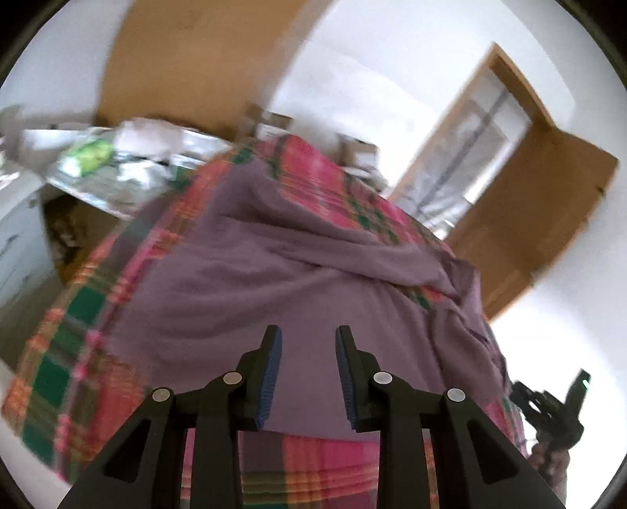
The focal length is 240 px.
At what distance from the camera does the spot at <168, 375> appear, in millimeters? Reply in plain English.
The spot at <168, 375> appears at a camera distance of 143 millimeters.

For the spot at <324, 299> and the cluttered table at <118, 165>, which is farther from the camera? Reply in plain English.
When the spot at <324, 299> and the cluttered table at <118, 165> are compared by camera distance, the farther is the cluttered table at <118, 165>.

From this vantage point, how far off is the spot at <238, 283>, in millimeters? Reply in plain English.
Looking through the camera, the spot at <238, 283> is about 210 millimeters away.

